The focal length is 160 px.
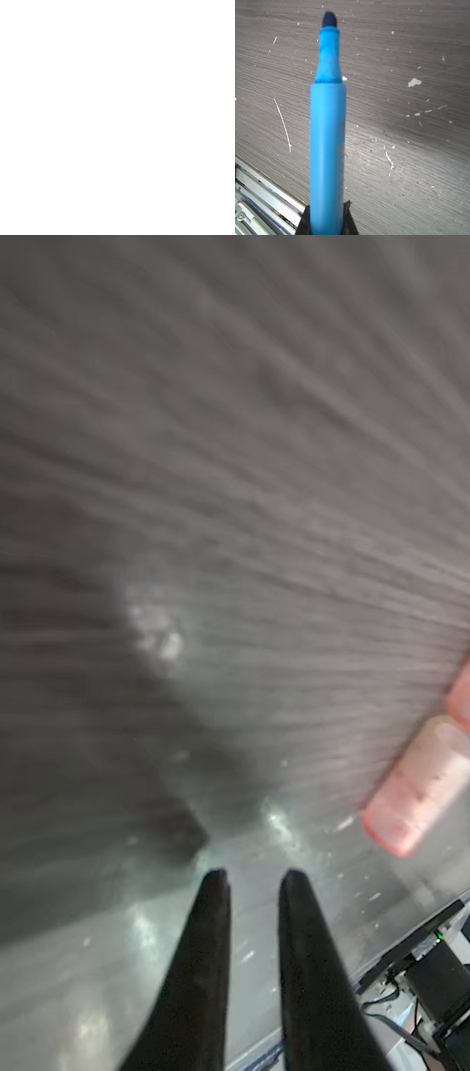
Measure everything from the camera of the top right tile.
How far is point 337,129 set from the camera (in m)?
0.060

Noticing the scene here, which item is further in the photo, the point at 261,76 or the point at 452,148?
the point at 261,76

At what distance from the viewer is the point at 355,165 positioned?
0.189 meters

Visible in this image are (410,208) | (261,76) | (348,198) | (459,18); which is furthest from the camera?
(261,76)

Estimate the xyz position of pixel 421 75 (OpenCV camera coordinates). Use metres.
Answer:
(0.062, -0.036, 0.160)

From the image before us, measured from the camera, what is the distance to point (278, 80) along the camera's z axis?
0.699 ft

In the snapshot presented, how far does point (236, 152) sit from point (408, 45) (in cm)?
31.6

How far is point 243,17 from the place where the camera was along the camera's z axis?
0.723 feet

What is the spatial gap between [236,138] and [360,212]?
0.245 metres

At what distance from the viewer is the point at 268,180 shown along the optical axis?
0.243 metres

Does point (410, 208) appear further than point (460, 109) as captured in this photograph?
Yes

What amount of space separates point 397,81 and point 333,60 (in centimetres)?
11.7

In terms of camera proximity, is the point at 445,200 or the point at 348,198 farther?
the point at 348,198

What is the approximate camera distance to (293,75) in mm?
204

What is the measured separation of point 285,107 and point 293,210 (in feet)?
0.499

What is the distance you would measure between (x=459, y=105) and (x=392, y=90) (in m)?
0.055

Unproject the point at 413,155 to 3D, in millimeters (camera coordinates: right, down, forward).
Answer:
(59, 36, 169)

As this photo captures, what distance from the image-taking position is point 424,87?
160 mm

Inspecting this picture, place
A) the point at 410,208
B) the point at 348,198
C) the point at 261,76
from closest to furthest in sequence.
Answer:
1. the point at 410,208
2. the point at 348,198
3. the point at 261,76

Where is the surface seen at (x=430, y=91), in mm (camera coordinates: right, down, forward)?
(69, -22, 159)

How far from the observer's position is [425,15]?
0.154m

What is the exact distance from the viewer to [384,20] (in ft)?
0.537

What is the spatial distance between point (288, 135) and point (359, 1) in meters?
0.176
